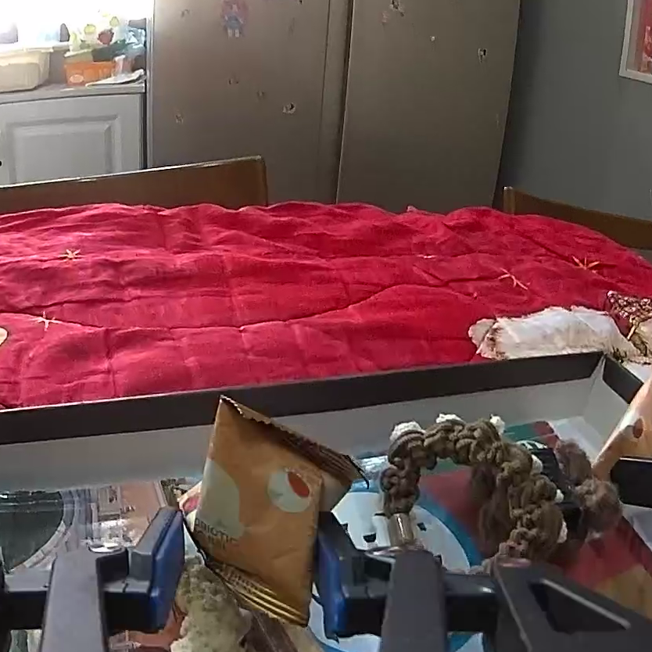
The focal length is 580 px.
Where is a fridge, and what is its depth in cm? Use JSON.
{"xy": [336, 32], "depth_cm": 114.8}
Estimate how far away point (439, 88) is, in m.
1.249
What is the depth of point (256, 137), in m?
1.259
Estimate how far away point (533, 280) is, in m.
0.431
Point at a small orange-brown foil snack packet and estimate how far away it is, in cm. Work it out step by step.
Location: (266, 487)
Edge pixels: (233, 592), (293, 431)
Size in pixels = sqrt((293 - 233)**2 + (592 - 431)**2) = 172 px
True size ~ 4.4 cm
Depth = focal length * true size / size in pixels = 580 * 4.4 / 172 = 14.8 cm
